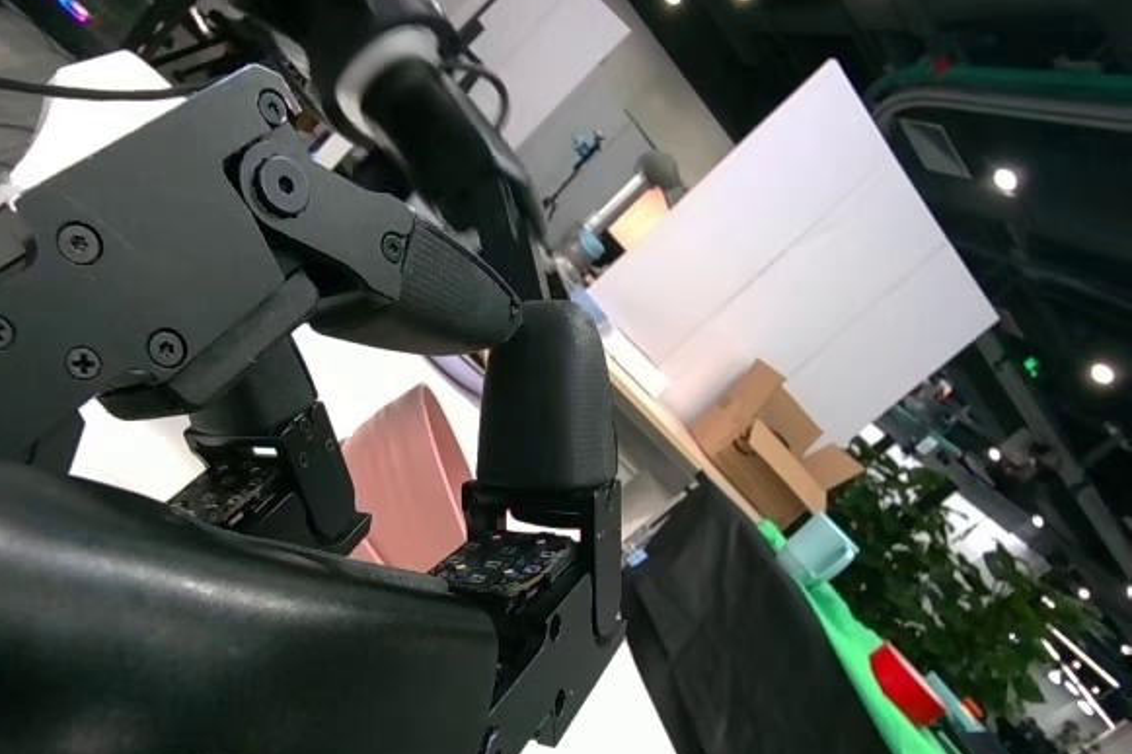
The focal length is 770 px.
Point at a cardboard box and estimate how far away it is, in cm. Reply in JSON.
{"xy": [756, 435], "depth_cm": 201.0}
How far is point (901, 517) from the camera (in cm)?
347.0
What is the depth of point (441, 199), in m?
0.32
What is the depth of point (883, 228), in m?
2.09
